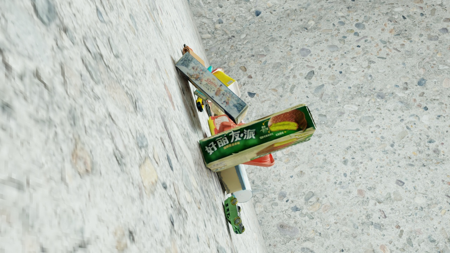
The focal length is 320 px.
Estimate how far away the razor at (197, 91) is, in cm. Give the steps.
Opposite edges: (210, 65), (204, 100)
Physical size parallel to the image plane ≈ 10.2 cm
Apparent size = √((210 - 204)² + (100 - 65)²) = 36 px
Distance from the camera = focal length · physical size / apparent size = 320 · 10.2 / 36 = 90.7 cm
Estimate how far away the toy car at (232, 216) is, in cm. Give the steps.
Opposite edges: (231, 195), (239, 233)
Physical size parallel to the image plane ≈ 8.9 cm
Apparent size = √((239 - 231)² + (233 - 195)²) = 39 px
Distance from the camera = focal length · physical size / apparent size = 320 · 8.9 / 39 = 73.0 cm
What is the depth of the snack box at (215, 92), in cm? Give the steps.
Opposite edges: (179, 58), (244, 116)
Physical size parallel to the image plane ≈ 20.9 cm
Apparent size = √((244 - 179)² + (116 - 58)²) = 87 px
Distance from the camera = focal length · physical size / apparent size = 320 · 20.9 / 87 = 76.9 cm
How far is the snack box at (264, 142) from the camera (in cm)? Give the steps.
Opposite edges: (203, 158), (313, 119)
Physical size parallel to the image plane ≈ 25.6 cm
Apparent size = √((313 - 203)² + (158 - 119)²) = 117 px
Distance from the camera = focal length · physical size / apparent size = 320 · 25.6 / 117 = 70.0 cm
